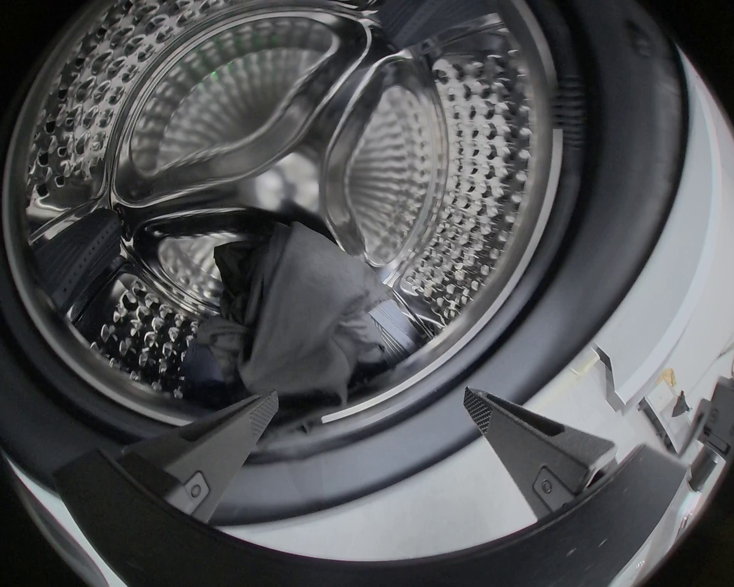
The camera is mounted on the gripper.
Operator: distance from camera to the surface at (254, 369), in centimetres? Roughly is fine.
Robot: 12 cm
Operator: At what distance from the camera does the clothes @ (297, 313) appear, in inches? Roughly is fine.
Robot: 5 in
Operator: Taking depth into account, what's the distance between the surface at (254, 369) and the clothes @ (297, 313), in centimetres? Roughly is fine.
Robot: 5 cm
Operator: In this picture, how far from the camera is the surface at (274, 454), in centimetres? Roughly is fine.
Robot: 11 cm
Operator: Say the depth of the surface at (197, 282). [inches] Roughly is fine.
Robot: 9 in
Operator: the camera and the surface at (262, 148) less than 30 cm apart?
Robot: yes
